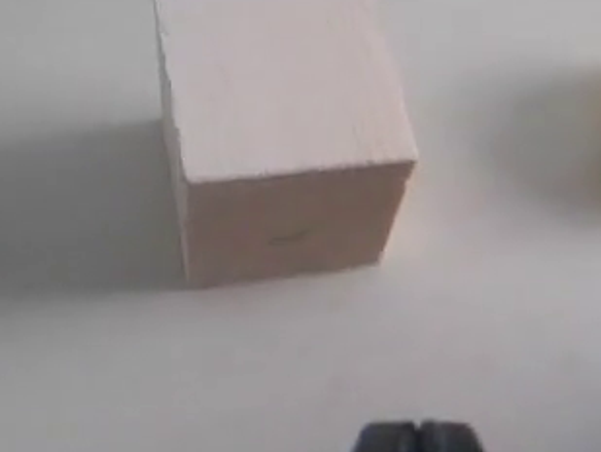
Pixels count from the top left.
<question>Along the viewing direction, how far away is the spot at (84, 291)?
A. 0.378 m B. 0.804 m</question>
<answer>A.</answer>
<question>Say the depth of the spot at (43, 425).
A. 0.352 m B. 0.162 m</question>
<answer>A.</answer>
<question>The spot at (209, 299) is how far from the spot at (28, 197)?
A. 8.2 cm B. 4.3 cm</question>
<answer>A.</answer>
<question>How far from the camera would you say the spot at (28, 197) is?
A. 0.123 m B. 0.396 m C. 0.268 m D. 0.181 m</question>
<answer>B.</answer>
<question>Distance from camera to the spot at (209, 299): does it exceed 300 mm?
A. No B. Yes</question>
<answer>B.</answer>
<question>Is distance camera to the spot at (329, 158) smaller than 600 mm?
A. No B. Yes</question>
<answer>B.</answer>
